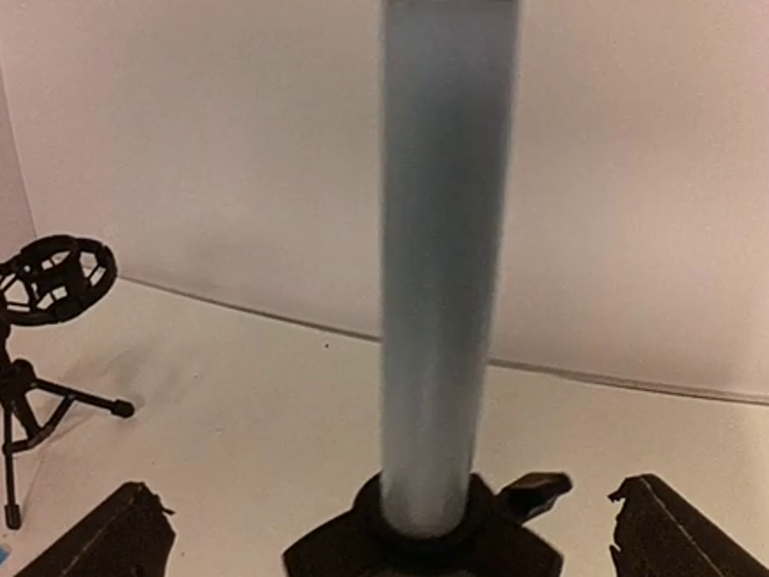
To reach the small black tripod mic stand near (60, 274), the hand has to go left.
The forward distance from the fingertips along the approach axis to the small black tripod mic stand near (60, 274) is 0.250 metres.
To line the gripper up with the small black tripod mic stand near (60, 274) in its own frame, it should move 0.221 metres left and 0.111 metres down.
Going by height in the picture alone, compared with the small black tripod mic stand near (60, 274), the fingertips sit lower.
